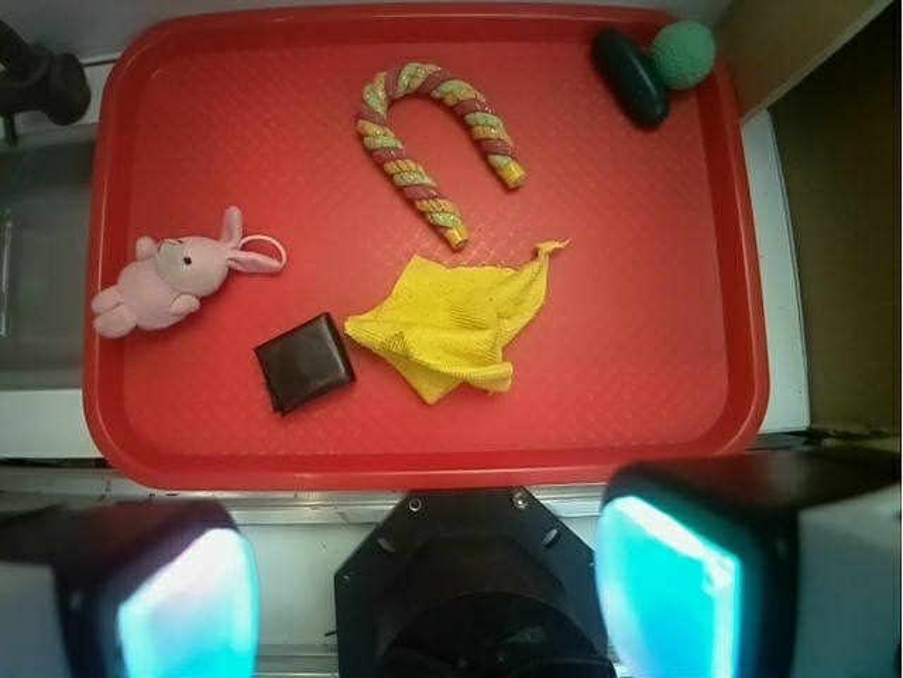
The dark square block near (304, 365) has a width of 4.7 cm.
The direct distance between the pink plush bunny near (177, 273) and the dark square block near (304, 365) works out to 8.5 cm.
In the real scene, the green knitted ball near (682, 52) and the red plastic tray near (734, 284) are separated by 14.8 cm, point to point.
